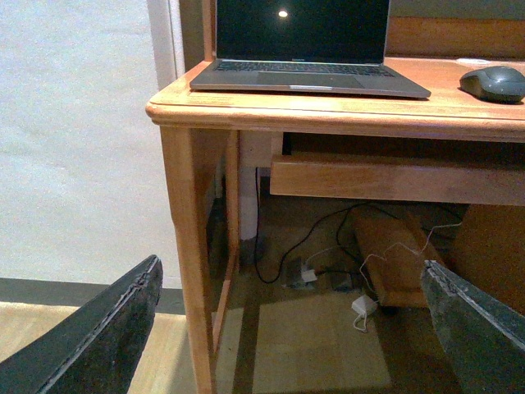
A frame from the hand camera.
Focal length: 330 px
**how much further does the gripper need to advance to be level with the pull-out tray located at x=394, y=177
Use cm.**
approximately 28 cm

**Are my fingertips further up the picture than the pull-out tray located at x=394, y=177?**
no

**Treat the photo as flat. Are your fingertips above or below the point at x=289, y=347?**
above

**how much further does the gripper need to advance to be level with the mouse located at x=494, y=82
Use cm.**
approximately 34 cm

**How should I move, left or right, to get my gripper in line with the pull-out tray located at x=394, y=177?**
right

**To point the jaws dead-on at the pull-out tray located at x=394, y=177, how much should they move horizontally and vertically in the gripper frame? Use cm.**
right 15 cm and down 10 cm

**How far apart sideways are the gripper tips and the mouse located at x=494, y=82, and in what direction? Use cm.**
right 28 cm

